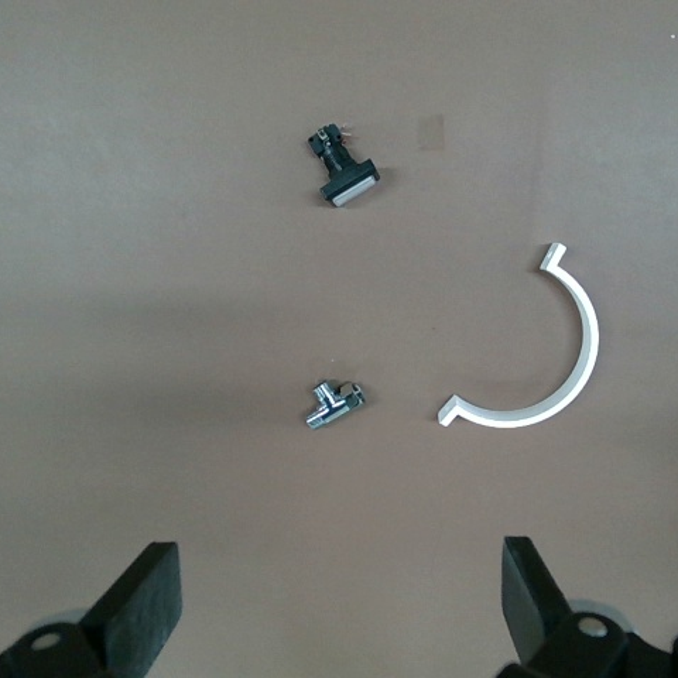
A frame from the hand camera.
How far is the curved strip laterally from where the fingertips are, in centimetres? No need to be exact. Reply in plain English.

About 8 cm right, I think.

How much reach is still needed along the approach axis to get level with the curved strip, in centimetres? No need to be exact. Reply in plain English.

Estimated 35 cm.

